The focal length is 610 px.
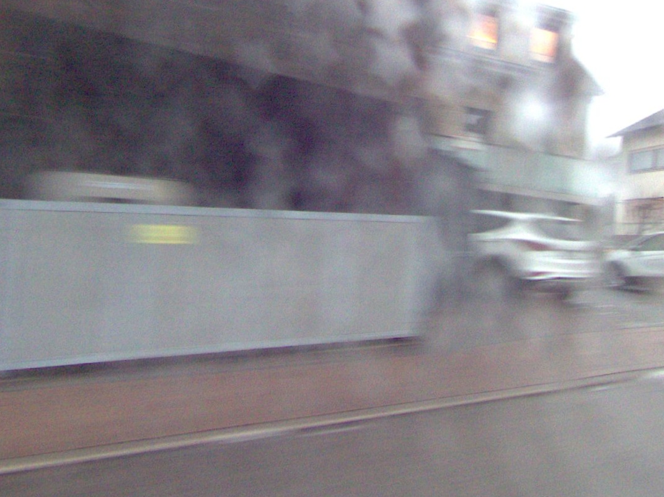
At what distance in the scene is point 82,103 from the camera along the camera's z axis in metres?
11.2

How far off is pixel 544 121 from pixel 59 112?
1458 cm

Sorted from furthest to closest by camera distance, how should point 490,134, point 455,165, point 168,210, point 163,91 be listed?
1. point 490,134
2. point 163,91
3. point 455,165
4. point 168,210

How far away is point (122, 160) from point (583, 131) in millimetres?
14910

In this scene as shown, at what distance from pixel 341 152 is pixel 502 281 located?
375cm

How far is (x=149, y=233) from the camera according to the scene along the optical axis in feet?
21.9

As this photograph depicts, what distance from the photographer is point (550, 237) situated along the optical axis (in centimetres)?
1096

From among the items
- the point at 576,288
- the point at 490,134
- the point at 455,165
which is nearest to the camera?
the point at 455,165

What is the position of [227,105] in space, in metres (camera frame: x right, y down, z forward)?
(-1.85, -2.45, 10.91)

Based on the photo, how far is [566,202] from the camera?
19.8m

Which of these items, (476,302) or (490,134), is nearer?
(476,302)

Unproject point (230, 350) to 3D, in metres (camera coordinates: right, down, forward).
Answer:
(-1.19, 1.16, 7.31)

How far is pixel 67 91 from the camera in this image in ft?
35.8

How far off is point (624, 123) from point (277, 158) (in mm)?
27291

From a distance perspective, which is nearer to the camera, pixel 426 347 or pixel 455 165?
pixel 426 347

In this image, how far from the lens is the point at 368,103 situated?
31.5ft

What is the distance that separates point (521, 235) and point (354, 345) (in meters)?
4.69

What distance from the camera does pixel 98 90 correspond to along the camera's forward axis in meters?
9.92

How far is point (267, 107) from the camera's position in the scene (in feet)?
35.1

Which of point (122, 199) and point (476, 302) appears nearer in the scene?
point (122, 199)

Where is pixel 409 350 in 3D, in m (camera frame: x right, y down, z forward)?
(1.00, 1.25, 7.81)

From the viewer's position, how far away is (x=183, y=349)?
689 cm

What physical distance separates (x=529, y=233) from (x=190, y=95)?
644 centimetres
